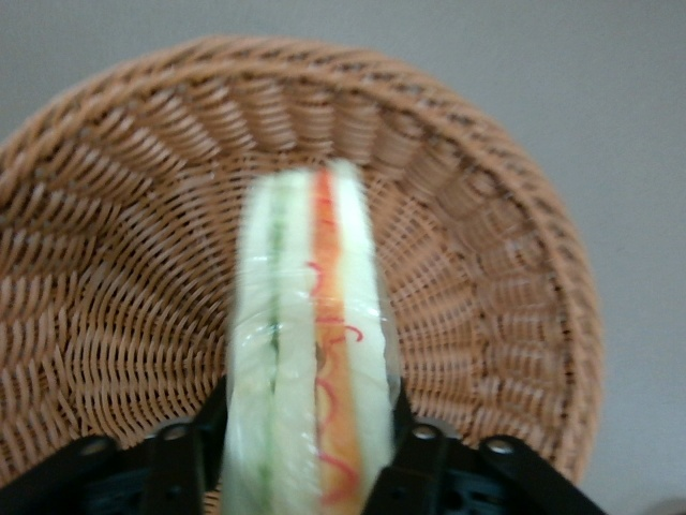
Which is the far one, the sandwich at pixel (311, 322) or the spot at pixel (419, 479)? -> Looks like the sandwich at pixel (311, 322).
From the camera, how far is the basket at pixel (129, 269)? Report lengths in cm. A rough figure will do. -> Roughly 21 centimeters.
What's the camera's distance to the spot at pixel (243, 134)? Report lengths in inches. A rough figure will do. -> Somewhere near 8 inches.
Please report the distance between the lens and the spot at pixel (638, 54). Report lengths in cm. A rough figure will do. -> 23 centimeters from the camera.
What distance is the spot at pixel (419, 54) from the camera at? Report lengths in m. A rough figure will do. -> Maybe 0.22 meters.
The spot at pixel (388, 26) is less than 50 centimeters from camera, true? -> Yes
